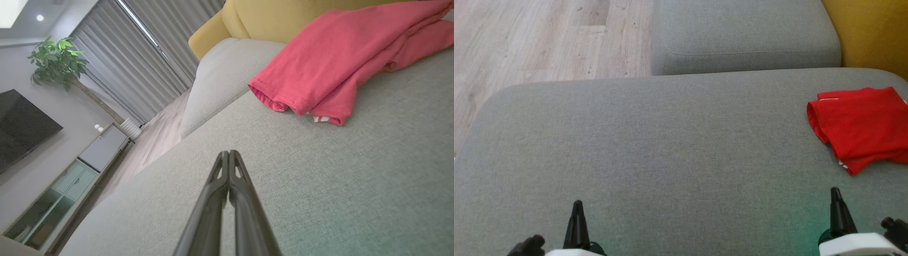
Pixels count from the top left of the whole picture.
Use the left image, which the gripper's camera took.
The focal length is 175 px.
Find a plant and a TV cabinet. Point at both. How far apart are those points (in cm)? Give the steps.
Plant: pixel (56, 60), depth ≈ 244.7 cm
TV cabinet: pixel (70, 178), depth ≈ 188.4 cm
Difference in the image plane ≈ 176.8 cm
Depth difference = 244.7 − 188.4 = 56.3 cm
Distance = √(difference in the image plane² + depth difference²) = √(176.8² + 56.3²) = 185.5 cm
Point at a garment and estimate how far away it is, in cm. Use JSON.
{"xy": [337, 63], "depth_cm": 20.1}
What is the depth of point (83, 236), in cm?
41.8
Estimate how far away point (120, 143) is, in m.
2.741
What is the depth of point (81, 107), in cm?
286.5
